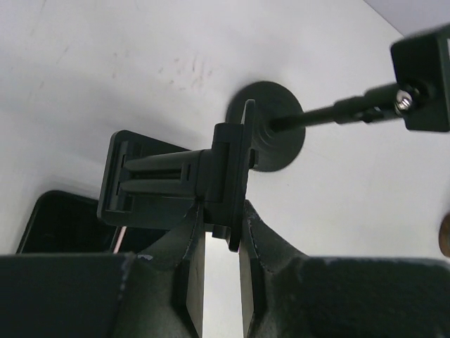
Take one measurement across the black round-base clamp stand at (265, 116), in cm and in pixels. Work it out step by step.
Real size ≈ 11.1 cm
Endpoints: (247, 85), (291, 162)
Size in the image = √((291 − 247)² + (162 − 85)²) = 89 px
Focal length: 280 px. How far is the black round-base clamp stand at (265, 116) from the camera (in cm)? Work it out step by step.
Distance from the camera = focal length × real size ÷ size in the image = 280 × 11.1 ÷ 89 = 34.9 cm
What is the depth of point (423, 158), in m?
0.501
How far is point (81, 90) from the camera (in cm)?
26.1
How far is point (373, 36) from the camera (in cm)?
44.0
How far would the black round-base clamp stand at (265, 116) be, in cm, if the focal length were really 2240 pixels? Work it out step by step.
Distance from the camera = focal length × real size ÷ size in the image = 2240 × 11.1 ÷ 89 = 279.4 cm
